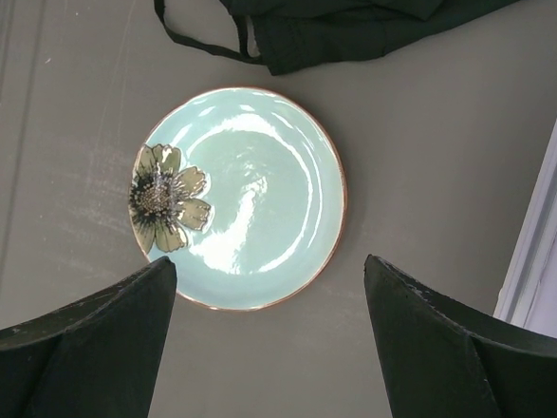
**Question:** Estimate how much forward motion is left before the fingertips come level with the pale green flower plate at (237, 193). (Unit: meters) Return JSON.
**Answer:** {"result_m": 0.16}

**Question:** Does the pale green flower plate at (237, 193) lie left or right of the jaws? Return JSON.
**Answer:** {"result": "left"}

